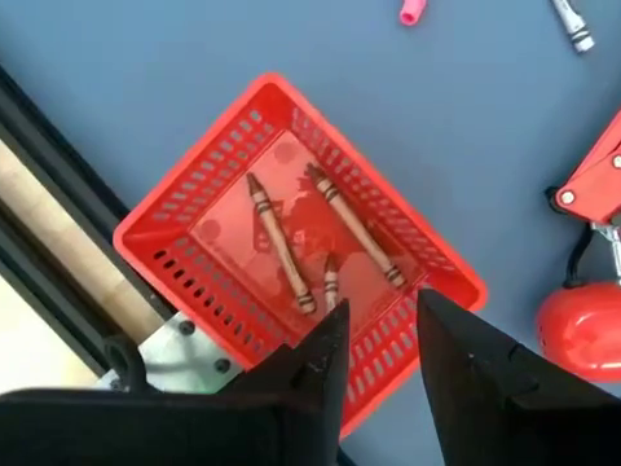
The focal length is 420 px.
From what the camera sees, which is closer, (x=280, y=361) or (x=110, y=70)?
(x=280, y=361)

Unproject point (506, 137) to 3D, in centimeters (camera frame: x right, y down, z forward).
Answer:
(11.9, -5.7, 24.7)

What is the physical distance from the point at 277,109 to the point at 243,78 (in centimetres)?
4.7

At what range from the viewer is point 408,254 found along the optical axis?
251 millimetres

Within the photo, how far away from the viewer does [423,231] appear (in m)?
0.195

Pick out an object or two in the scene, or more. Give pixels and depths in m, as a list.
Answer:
- red tray [196,246]: 0.252 m

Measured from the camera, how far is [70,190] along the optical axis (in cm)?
23.9

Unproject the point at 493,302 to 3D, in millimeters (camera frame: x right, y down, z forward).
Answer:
(116, 44, 259)

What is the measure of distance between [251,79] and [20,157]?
0.439ft

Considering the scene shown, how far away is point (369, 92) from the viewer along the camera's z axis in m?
0.247

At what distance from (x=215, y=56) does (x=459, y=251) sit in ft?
0.617

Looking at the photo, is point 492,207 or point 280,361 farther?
point 492,207

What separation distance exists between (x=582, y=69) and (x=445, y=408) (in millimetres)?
247

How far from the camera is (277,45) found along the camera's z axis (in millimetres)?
246

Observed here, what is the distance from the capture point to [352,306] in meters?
0.257

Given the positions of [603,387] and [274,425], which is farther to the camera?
[603,387]

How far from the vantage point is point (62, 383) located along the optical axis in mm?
271

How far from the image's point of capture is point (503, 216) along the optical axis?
252mm
